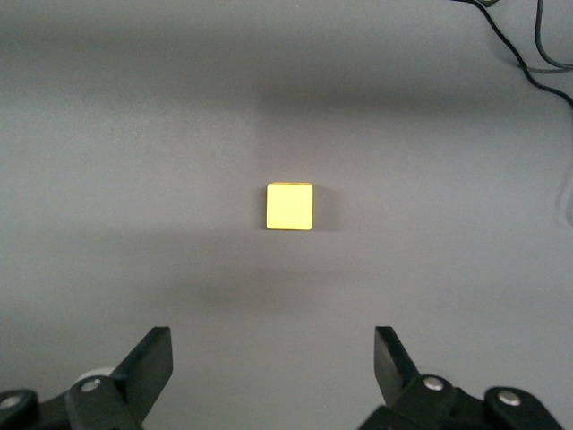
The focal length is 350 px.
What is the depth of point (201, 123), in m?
0.425
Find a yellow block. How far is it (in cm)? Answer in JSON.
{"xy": [289, 201], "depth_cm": 38.1}
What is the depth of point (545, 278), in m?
0.427
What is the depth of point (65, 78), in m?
0.427
